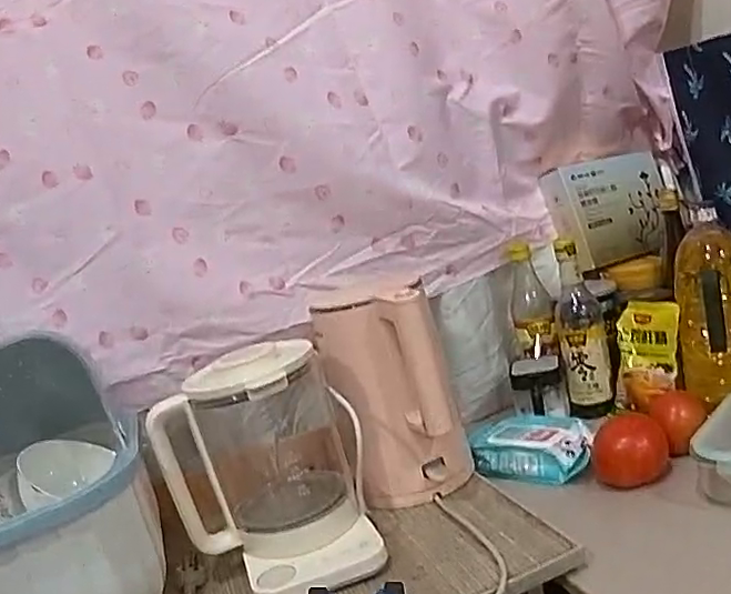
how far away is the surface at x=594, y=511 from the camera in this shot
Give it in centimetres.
Approximately 68.4 cm.

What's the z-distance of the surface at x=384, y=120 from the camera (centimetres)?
Somewhere near 91.0 cm.

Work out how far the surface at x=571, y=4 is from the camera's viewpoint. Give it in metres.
Maybe 0.946 m.

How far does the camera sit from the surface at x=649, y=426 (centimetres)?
About 72.3 cm from the camera.

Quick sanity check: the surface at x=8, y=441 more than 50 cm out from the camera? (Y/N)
Y

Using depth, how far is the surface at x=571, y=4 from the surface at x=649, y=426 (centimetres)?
The distance is about 63.1 cm.

